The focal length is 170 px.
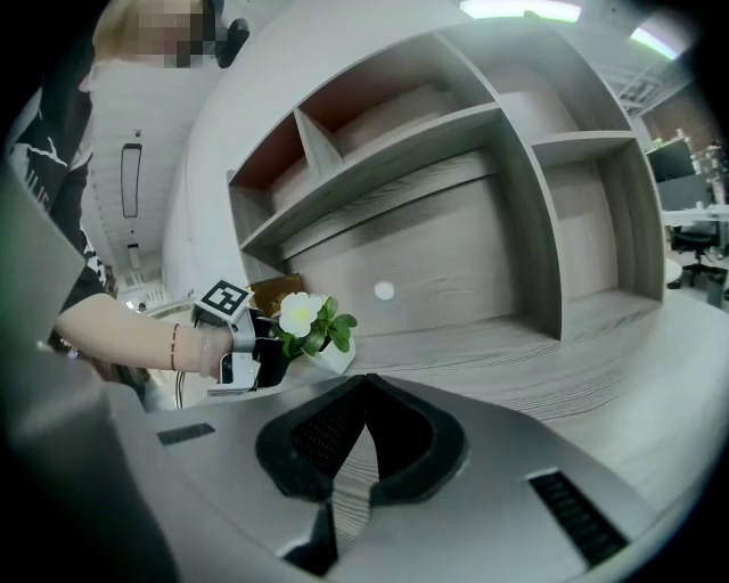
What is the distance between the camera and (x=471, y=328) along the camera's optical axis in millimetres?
309

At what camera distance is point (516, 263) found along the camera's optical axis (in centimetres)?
26.8

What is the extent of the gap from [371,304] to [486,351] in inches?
10.65

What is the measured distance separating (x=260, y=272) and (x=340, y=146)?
0.40 meters

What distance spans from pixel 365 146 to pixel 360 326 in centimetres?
45.0

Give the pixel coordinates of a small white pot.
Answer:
(334,355)

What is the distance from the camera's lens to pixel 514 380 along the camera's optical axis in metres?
0.15

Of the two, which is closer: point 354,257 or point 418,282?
point 418,282

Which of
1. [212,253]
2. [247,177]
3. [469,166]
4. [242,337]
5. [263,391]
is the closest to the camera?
[242,337]

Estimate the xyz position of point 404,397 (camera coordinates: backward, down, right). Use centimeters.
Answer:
(-7.5, 5.2, 2.0)

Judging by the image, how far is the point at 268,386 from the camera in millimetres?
234

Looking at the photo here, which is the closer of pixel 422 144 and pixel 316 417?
pixel 316 417

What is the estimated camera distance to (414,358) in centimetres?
28.4

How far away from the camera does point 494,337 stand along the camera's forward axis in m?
0.25

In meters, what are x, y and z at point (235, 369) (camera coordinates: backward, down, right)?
(-0.174, 0.097, -0.161)

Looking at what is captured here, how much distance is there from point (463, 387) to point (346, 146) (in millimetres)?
529

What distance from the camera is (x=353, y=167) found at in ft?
0.78

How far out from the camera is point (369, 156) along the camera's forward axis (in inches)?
8.51
